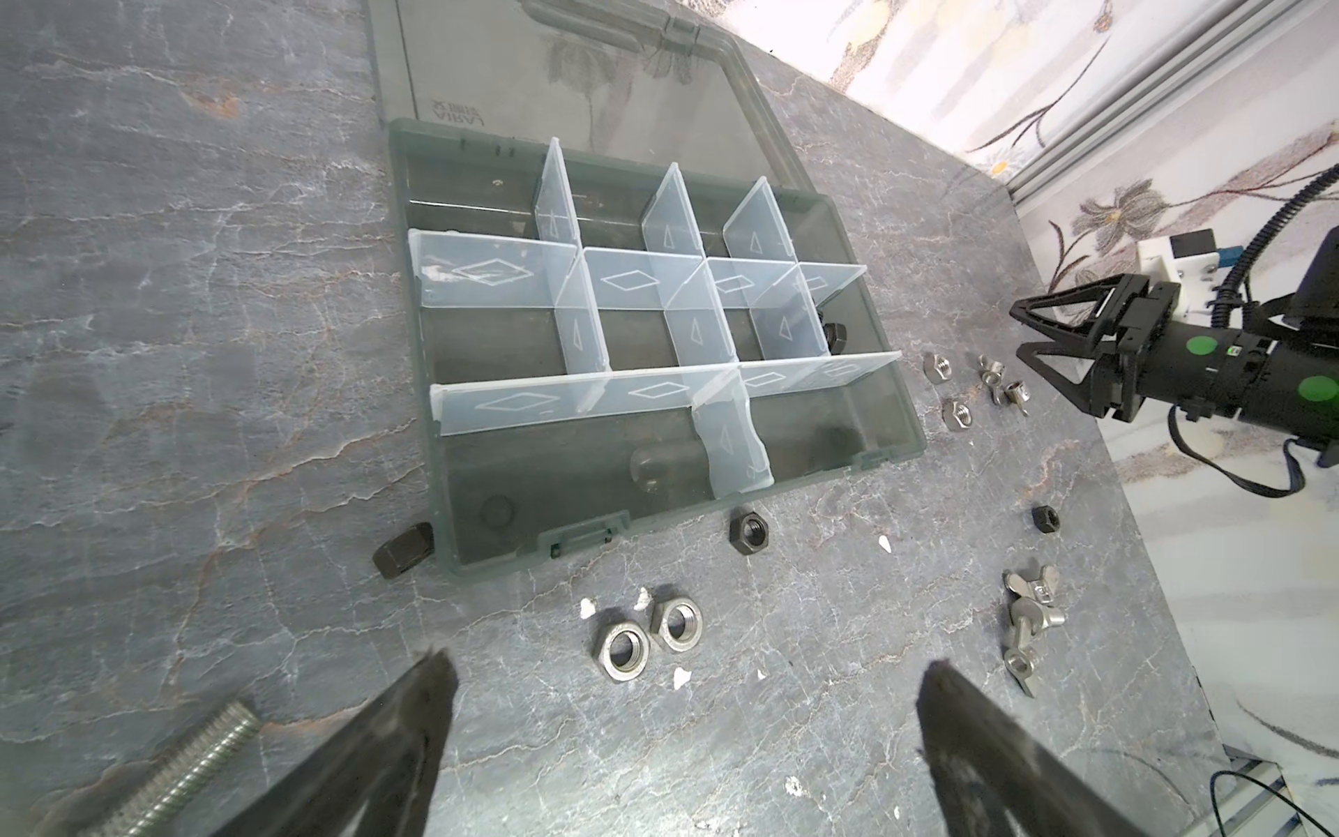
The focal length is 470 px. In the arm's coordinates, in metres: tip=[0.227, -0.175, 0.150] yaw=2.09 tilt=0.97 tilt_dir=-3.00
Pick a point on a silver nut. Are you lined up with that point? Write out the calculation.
Silver nut: pixel (676, 617)
Spot straight below the gripper: (527, 654)
Error right in the picture ≈ 0.075 m
Error up in the picture ≈ 0.015 m
Picture right, in the arm's axes = (cos(yaw), sin(yaw)) = (cos(2.09), sin(2.09)) = (-0.496, 0.868)
Picture up, in the arm's axes = (-sin(yaw), cos(yaw)) = (-0.868, -0.496)
Move = error right × picture right + error up × picture up = 0.075 × (-0.496, 0.868) + 0.015 × (-0.868, -0.496) = (-0.050, 0.058) m
Target = tip + move = (0.227, -0.175) + (-0.050, 0.058) = (0.177, -0.117) m
Distance to move = √((-0.050)² + 0.058²) = 0.077 m
Lined up (within 0.02 m)? 0.077 ≥ 0.02, so no
